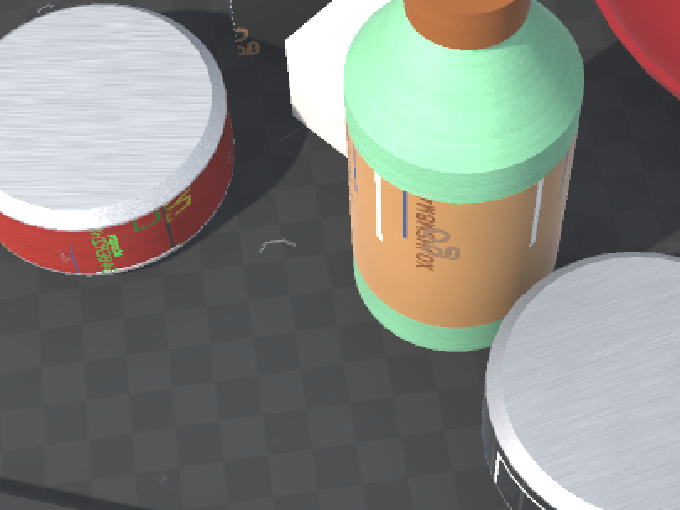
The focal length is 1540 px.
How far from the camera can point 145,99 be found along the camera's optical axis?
1.527 feet

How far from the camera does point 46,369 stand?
1.507 ft

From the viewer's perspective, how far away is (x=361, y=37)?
391mm

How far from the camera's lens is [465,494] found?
43.5 cm

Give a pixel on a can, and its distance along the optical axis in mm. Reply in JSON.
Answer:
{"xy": [643, 413], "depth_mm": 407}

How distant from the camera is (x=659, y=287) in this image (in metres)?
0.43

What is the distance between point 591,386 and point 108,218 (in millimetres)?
146

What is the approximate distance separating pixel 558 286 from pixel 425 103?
0.08 metres

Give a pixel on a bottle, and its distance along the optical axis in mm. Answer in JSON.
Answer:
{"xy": [459, 136], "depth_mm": 372}

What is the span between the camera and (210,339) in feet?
1.52

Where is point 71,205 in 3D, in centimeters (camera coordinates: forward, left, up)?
(44.7, 7.8, 1.4)

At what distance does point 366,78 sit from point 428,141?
2.3 centimetres

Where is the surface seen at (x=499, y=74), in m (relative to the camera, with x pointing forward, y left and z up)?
(0.366, -0.038, 0.043)

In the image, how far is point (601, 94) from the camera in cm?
50.3

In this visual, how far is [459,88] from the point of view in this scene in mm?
366
